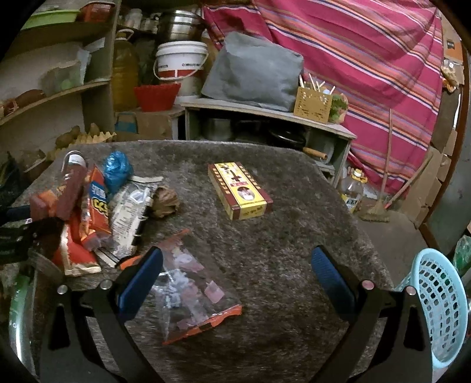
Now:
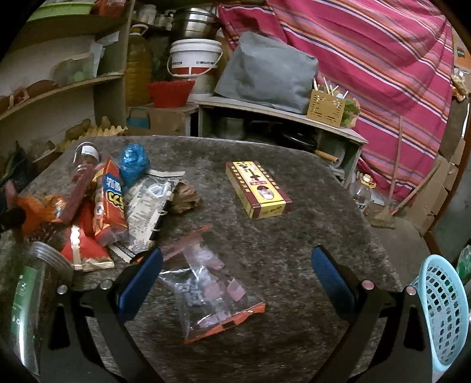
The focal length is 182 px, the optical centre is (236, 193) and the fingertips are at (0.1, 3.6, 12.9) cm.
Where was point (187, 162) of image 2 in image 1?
[171, 166]
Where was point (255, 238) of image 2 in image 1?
[235, 240]
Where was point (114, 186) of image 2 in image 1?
[99, 194]
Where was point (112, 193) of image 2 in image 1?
[97, 200]
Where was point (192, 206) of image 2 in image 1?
[173, 210]
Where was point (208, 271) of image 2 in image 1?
[186, 274]
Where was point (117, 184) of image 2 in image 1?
[102, 191]
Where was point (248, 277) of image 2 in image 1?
[227, 279]
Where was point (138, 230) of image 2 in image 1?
[121, 236]
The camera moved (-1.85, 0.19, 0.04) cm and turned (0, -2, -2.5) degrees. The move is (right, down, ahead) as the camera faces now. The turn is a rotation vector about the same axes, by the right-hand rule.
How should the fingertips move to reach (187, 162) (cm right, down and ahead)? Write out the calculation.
Match in image 1: (171, 166)
Lens distortion: small
Corrected for the turn = (171, 166) rotated by (0, 2, 2.5) degrees = (179, 164)
Parallax in x = 179 − 187 = -8 px, too small to triangulate
Estimated depth ≈ 33.7 cm
Right of the camera ≈ -9.4 cm
Down from the camera ≈ -6.0 cm
From the fingertips = (right, down, depth) − fingertips = (-9.4, -6.0, 33.7) − (0.1, 3.6, 12.9) = (-9.5, -9.6, 20.8) cm
Between the fingers? no
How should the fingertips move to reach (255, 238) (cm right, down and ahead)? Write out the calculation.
Match in image 1: (235, 240)
Lens distortion: small
Corrected for the turn = (235, 240) rotated by (0, 2, 2.5) degrees = (239, 240)
Parallax in x = 239 − 255 = -16 px
Pixels from centre = 239 − 236 = 3 px
Depth = (focal length × move right − pixels from centre × move ahead) ÷ parallax = (182 × (-1.85) − 3 × 0.04) ÷ (-16) = (-336.7 − 0.12) ÷ (-16) = -336.82 ÷ (-16) = 21.1 cm
Right of the camera ≈ 2.3 cm
Down from the camera ≈ 5.4 cm
From the fingertips = (right, down, depth) − fingertips = (2.3, 5.4, 21.1) − (0.1, 3.6, 12.9) = (2.2, 1.8, 8.2) cm
Between the fingers? no
